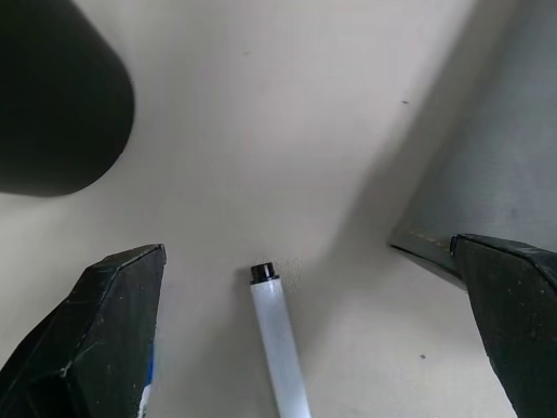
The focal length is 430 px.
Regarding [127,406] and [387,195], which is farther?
[387,195]

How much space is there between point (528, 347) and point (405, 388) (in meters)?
0.056

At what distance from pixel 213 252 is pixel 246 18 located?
8.2cm

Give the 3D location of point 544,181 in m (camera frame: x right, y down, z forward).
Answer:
(0.070, -0.007, 0.113)

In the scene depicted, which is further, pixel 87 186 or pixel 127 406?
pixel 87 186

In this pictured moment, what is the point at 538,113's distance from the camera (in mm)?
118

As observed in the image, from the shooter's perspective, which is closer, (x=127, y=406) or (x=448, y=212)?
(x=127, y=406)

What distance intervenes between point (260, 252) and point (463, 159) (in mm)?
66

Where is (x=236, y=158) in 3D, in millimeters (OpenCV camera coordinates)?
(-14, -17, 140)

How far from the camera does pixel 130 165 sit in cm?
14.5

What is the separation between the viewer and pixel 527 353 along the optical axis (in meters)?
0.077

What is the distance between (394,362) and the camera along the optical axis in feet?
0.412

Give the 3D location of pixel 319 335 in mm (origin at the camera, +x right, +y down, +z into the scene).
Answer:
(12, 38, 129)

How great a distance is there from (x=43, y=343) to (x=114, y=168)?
0.306 ft

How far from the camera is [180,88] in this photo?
0.480 ft

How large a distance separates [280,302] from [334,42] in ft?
0.284

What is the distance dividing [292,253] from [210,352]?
4.0cm

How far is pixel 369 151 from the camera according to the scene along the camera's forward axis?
5.38 inches

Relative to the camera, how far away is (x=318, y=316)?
130 millimetres

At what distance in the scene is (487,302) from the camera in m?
0.090

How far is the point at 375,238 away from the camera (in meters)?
0.132
